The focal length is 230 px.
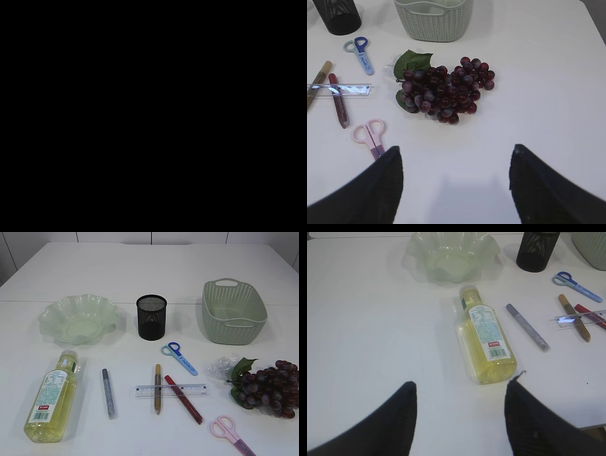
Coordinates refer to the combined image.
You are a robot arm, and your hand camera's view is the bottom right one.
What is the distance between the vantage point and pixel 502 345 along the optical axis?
36.3 cm

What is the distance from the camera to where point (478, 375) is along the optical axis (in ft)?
1.215

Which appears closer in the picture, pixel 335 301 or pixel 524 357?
pixel 524 357

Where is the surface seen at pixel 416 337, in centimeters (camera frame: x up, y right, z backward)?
(-0.3, -7.7, -43.9)

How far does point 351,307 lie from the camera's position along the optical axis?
0.476 m

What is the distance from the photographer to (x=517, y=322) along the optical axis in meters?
0.479

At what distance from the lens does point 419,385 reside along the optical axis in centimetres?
37.8

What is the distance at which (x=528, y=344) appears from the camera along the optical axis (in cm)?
44.5

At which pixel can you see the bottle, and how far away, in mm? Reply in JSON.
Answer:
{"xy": [486, 341], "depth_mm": 365}

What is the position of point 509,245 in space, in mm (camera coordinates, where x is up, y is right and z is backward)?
(264, 151, -666)

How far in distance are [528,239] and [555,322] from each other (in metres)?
0.209

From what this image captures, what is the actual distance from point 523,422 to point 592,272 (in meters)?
0.640

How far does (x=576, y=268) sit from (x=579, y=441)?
0.646 meters

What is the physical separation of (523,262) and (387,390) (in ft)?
1.469

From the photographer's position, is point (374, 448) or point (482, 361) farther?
point (482, 361)

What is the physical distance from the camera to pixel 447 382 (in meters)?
0.385

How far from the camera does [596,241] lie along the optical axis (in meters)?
0.580

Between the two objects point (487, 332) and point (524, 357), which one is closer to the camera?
point (487, 332)
